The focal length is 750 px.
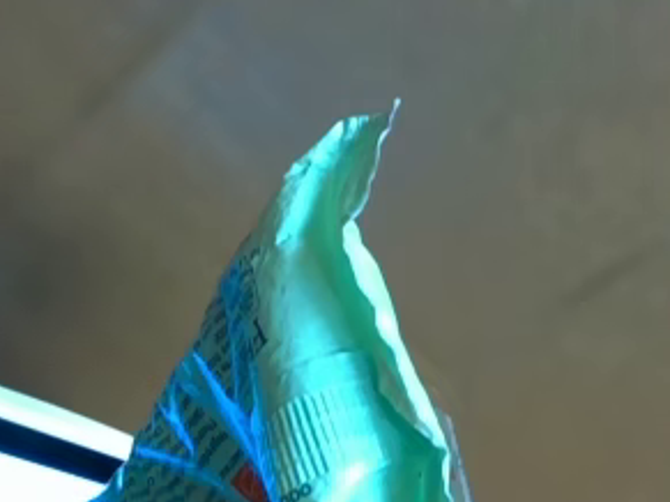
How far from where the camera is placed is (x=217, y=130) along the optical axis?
0.668 ft

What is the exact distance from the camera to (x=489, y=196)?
21.5 centimetres

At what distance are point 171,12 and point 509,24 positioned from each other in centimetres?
8.3

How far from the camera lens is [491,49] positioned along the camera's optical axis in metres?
0.189

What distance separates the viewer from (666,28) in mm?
185

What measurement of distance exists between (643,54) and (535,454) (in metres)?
0.160

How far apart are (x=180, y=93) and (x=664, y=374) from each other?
187 millimetres

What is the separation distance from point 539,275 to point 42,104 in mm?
152

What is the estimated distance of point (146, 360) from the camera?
10.00 inches

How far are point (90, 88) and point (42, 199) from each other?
4.0 cm

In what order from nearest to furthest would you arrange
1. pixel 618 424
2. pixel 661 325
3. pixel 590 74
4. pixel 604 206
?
pixel 590 74, pixel 604 206, pixel 661 325, pixel 618 424

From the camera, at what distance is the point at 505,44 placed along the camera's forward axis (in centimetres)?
18.8

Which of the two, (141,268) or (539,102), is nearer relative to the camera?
(539,102)

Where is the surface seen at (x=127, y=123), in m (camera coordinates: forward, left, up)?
(0.202, 0.055, 0.034)

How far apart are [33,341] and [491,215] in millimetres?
154

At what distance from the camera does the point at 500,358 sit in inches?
9.96

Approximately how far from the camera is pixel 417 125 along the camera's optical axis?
7.95 inches

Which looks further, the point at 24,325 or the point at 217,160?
the point at 24,325

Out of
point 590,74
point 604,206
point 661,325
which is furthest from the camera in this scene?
point 661,325

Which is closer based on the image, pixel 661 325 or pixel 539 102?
pixel 539 102

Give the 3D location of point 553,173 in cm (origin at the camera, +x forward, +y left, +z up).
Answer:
(21.0, -6.2, 2.2)

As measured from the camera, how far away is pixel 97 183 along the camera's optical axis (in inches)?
8.42

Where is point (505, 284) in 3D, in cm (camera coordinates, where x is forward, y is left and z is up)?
(23.4, -5.4, -1.1)
